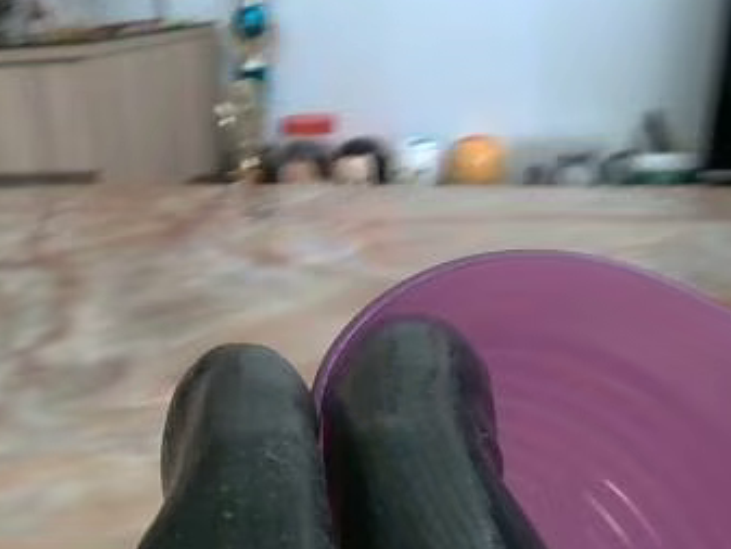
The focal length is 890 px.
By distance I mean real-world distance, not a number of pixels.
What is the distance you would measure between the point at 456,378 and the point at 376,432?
1.4cm

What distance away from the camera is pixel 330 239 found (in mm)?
807

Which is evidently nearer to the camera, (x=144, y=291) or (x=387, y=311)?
(x=387, y=311)

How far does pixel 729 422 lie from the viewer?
12.6 cm

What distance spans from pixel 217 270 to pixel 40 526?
37.7 centimetres

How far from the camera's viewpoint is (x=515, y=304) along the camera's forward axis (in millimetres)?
132

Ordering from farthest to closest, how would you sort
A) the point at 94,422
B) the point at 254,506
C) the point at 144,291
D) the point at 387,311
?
the point at 144,291 > the point at 94,422 > the point at 387,311 > the point at 254,506

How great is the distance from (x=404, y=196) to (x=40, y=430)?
1.922 ft

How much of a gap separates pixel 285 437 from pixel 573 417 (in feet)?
0.226

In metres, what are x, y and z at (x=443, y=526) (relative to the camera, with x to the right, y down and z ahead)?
(0.006, 0.019, 0.066)

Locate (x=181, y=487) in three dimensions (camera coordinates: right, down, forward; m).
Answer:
(-0.016, 0.018, 0.071)

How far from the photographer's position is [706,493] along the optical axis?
0.420 feet

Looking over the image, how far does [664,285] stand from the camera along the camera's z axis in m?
0.126

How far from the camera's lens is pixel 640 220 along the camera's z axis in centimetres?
87.5

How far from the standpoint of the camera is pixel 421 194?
3.201 feet

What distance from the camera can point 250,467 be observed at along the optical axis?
0.231 feet

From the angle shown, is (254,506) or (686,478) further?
(686,478)

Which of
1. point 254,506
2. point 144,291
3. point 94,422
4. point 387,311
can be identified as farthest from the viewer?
point 144,291

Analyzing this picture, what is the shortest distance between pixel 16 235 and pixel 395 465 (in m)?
0.863

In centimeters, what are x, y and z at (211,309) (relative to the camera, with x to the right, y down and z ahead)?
(-11.2, 2.5, 62.4)

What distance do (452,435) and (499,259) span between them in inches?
2.16

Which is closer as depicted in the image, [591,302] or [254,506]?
[254,506]

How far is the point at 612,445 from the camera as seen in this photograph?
0.133 m
